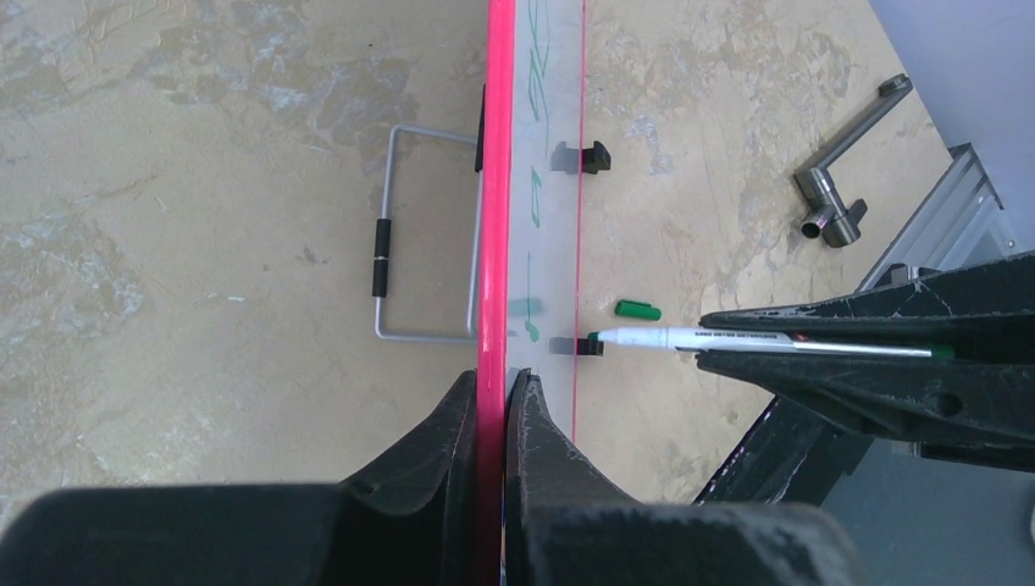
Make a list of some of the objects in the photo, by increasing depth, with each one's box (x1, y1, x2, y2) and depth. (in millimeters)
black plastic clip: [576, 338, 604, 356], 422 mm
green marker cap: [614, 299, 662, 321], 442 mm
metal faucet: [793, 73, 913, 248], 507 mm

